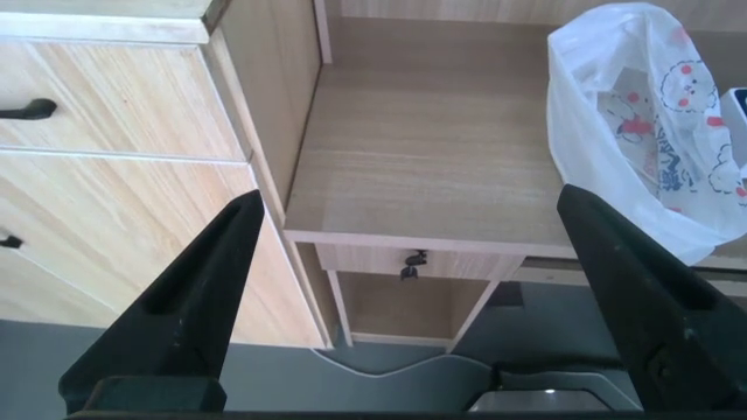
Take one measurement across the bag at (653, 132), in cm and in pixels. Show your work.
Actual span ≈ 20.1 cm
Edges: (556, 161), (719, 113)
Apparent span = √((719 − 556)² + (161 − 113)²) = 170 px
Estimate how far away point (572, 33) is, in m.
0.526
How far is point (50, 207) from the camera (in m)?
0.506
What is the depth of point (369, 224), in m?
0.480
